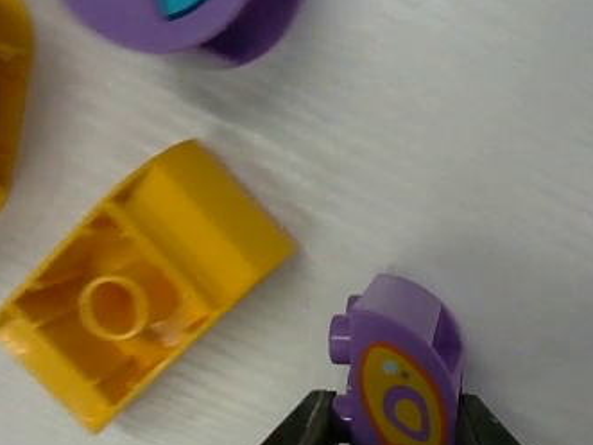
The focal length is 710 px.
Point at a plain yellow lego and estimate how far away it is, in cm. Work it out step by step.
Pixel: (180, 241)
Edges: (35, 375), (242, 186)
Size in pixels = sqrt((242 - 35)**2 + (375 - 186)**2) = 280 px
Physical size ~ 5.8 cm
Distance from the camera = focal length * physical size / size in pixels = 710 * 5.8 / 280 = 14.7 cm
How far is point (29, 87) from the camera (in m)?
0.151
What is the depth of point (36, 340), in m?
0.141
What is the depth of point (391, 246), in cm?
15.3
